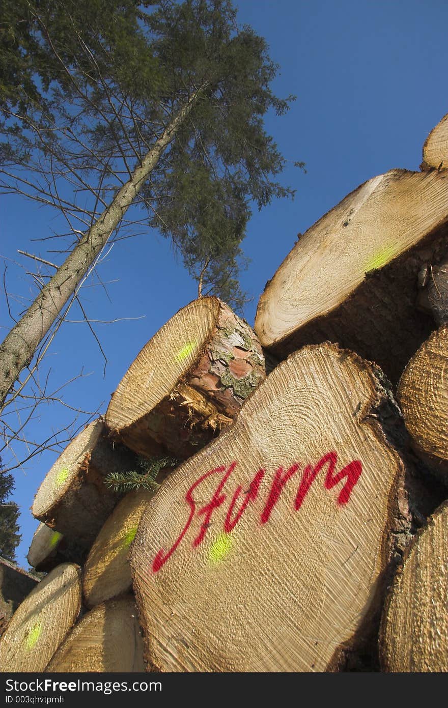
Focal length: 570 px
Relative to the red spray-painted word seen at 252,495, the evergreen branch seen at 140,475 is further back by 37.9 cm.
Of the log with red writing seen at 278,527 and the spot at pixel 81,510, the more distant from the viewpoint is the spot at pixel 81,510.
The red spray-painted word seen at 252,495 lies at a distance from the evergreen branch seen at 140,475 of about 46.2 cm.
